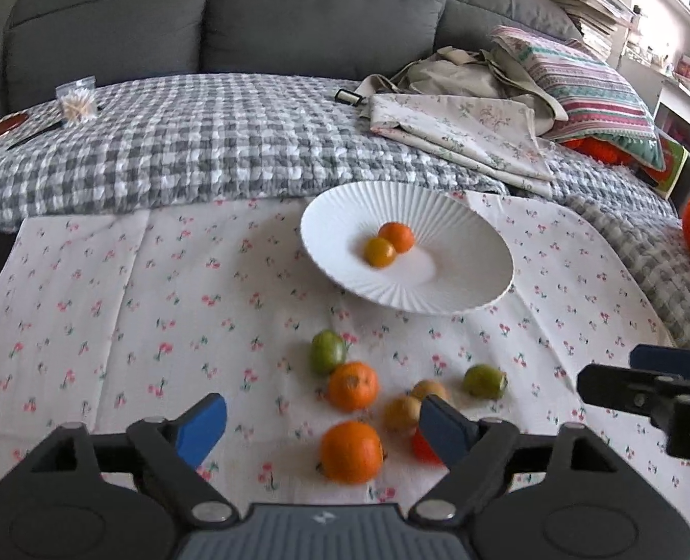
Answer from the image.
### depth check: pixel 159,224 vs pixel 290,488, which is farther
Pixel 159,224

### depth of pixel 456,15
810 millimetres

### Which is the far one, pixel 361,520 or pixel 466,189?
Pixel 466,189

